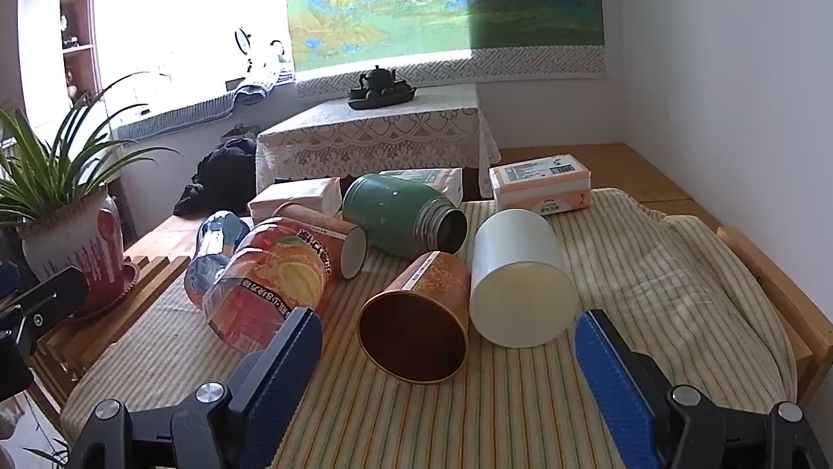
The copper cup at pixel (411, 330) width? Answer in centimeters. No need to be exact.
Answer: 7
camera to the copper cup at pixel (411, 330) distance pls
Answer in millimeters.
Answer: 264
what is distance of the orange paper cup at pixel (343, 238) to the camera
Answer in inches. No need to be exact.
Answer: 14
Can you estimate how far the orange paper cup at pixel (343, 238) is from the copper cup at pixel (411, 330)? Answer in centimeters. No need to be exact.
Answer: 13
